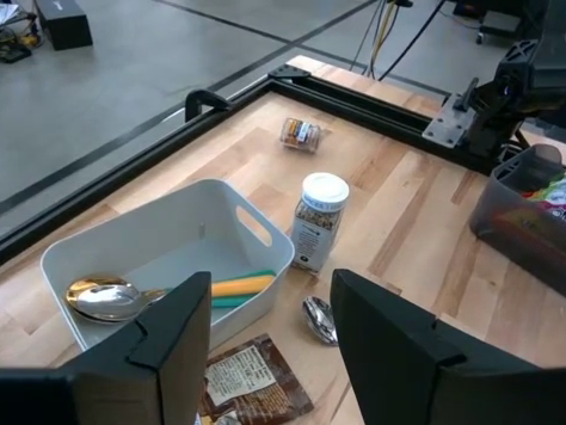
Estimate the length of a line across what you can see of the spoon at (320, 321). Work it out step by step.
True size ≈ 4.6 cm
Opposite edges: (312, 296), (328, 344)
Apparent size = √((328 - 312)² + (344 - 296)²) = 51 px
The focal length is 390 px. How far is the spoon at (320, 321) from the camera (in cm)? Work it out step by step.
Depth = focal length × true size / apparent size = 390 × 4.6 / 51 = 35.2 cm
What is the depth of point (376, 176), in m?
0.559
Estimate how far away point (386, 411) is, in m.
0.076
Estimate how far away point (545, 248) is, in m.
0.418
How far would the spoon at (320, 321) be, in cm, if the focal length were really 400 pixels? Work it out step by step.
Depth = focal length × true size / apparent size = 400 × 4.6 / 51 = 36.1 cm
